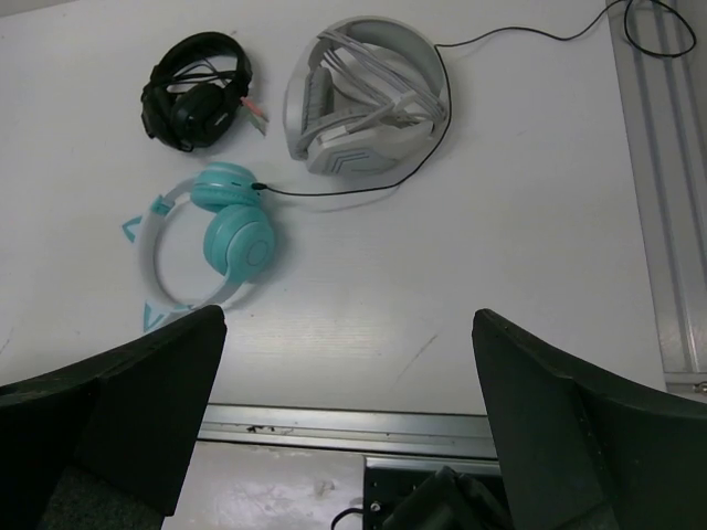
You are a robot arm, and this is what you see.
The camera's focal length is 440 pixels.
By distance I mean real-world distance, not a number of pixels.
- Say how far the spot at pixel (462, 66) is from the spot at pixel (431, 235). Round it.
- 9 inches.
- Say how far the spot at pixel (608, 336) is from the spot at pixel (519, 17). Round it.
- 16 inches.
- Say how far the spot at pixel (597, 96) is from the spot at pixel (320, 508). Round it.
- 22 inches.
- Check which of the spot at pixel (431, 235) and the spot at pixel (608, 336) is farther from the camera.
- The spot at pixel (431, 235).
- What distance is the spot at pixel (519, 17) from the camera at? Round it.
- 22 inches.
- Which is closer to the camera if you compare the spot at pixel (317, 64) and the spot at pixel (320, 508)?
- The spot at pixel (320, 508).
